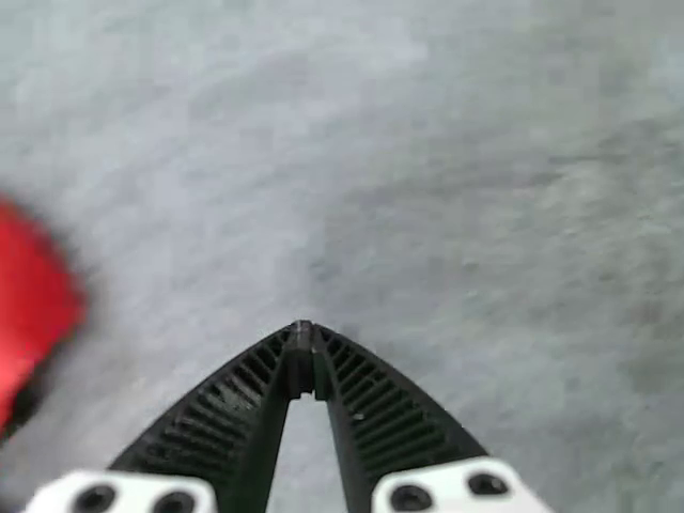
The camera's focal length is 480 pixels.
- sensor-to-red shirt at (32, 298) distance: 0.12m
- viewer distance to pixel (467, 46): 0.12m
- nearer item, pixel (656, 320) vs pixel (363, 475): pixel (363, 475)
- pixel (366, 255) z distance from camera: 0.13m
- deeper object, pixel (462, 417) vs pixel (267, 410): pixel (462, 417)
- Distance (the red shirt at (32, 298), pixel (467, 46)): 0.13m
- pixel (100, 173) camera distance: 0.13m
